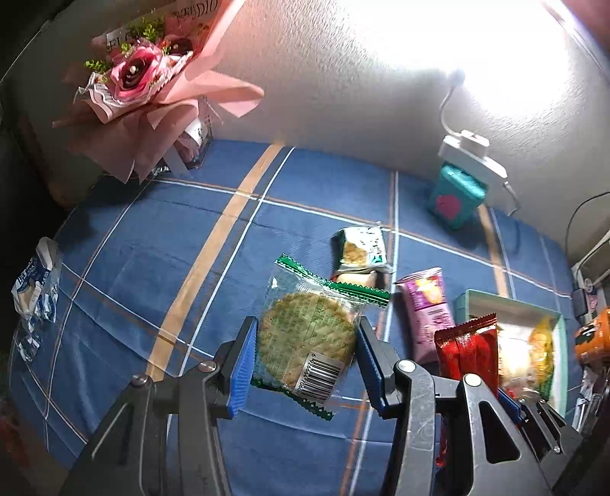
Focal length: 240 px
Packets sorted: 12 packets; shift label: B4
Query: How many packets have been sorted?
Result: 12 packets
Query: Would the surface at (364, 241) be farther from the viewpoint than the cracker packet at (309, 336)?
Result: yep
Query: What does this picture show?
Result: Dark gripper jaws are positioned around a clear packet with a round cracker in it, above a blue striped cloth with other packaged snacks on it.
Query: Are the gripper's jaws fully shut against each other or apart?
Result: The jaws are apart, with a gap between them.
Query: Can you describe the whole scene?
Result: A surface covered with a blue cloth with white and tan stripes holds several wrapped snacks, a teal box and an open box with packets in it. A bouquet in pink wrapping sits at the upper left, and a white plug with cables is at the upper right against a grey backdrop. Dark gripper arms reach in from the bottom, around a clear packet with a round cracker inside.
